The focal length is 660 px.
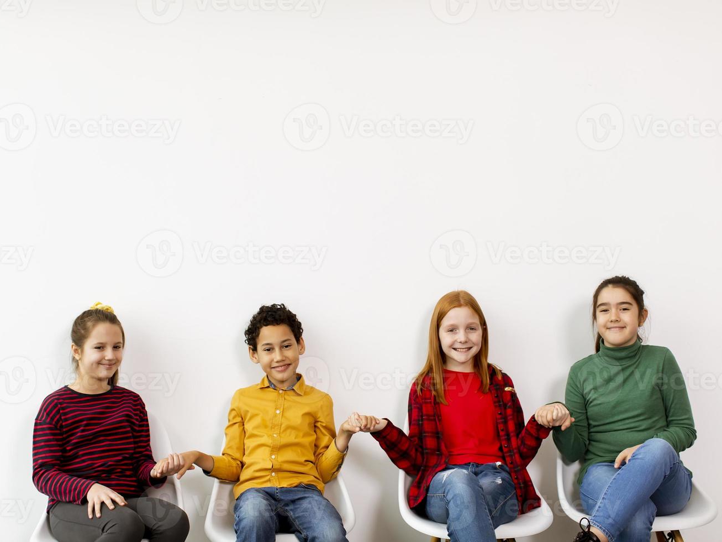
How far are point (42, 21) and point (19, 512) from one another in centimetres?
191

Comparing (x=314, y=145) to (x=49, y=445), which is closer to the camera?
(x=49, y=445)

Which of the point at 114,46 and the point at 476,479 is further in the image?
the point at 114,46

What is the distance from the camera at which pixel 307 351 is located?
2574 millimetres

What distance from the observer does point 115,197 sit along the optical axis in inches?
101

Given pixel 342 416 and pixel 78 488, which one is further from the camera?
pixel 342 416

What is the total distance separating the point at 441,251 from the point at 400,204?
0.81 feet

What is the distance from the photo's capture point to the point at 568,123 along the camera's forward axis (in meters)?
2.65

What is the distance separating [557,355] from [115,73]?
6.82ft

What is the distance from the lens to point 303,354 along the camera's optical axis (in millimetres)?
2573

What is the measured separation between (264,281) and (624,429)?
56.1 inches

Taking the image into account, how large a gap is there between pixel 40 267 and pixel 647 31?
8.50 feet

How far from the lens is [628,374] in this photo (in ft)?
7.87

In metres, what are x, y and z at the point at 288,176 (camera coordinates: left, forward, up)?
(0.29, 2.60, 0.37)

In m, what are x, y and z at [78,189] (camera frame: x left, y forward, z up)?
(1.11, 2.56, 0.32)

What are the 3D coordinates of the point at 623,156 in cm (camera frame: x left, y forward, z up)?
(-105, 266, 46)

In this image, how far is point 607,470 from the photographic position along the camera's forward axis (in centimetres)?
223

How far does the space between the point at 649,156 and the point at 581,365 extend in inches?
35.4

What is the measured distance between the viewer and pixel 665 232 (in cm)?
264

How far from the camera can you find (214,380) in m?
2.55

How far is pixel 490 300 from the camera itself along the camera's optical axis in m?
2.62
